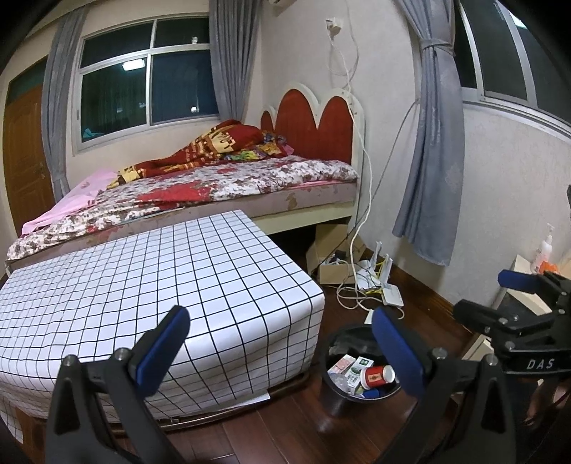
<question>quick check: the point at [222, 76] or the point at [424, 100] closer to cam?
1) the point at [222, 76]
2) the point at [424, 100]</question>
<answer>2</answer>
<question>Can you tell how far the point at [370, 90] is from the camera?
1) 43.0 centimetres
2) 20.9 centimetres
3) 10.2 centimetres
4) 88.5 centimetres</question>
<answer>4</answer>
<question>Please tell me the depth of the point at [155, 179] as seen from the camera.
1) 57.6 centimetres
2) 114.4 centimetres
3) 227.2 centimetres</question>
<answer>2</answer>
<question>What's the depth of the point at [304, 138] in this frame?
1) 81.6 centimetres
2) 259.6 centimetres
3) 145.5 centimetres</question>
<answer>3</answer>
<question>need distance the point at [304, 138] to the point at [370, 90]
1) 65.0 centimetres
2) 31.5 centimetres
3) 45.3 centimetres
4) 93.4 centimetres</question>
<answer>1</answer>
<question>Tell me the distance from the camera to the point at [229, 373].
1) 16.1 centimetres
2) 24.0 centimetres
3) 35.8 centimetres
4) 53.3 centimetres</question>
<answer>3</answer>
